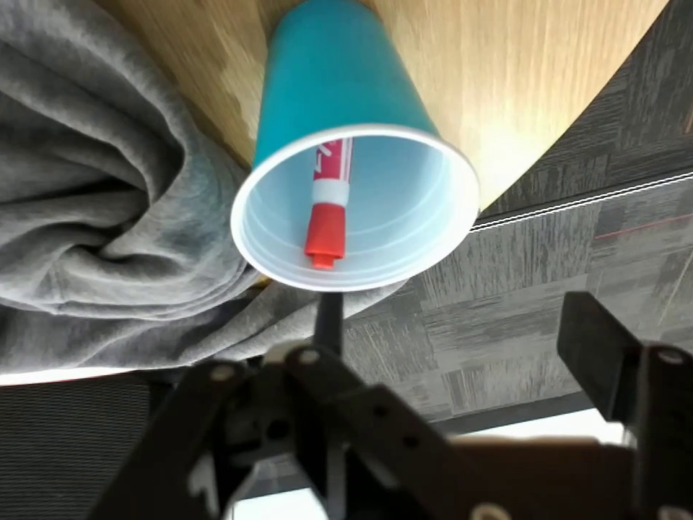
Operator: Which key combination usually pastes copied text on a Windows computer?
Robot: Ctrl+V
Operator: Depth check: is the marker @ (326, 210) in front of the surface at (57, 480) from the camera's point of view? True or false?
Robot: True
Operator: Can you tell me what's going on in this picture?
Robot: A robot gripper hovers near a blue cup with a red and white marker inside, beside a rumpled grey cloth on a wooden table.
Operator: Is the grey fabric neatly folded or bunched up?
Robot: Bunched up
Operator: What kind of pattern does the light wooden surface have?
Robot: Wood grain streaks
